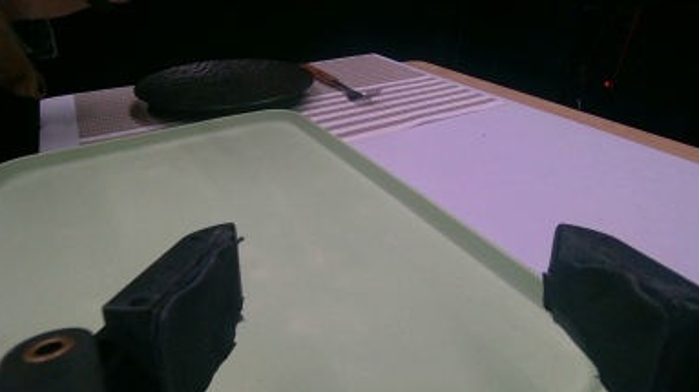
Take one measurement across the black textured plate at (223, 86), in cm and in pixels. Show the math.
True size ≈ 21.2 cm
Edges: (134, 90), (312, 80)
Size in pixels = √((312 − 134)² + (90 − 80)²) = 178 px
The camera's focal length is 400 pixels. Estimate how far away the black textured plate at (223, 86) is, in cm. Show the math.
Distance from the camera = focal length × true size / size in pixels = 400 × 21.2 / 178 = 47.6 cm
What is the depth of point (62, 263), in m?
0.23
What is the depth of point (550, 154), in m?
0.37
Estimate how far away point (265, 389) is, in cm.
16.8
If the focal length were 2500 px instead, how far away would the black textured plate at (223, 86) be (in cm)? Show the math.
Distance from the camera = focal length × true size / size in pixels = 2500 × 21.2 / 178 = 297.8 cm
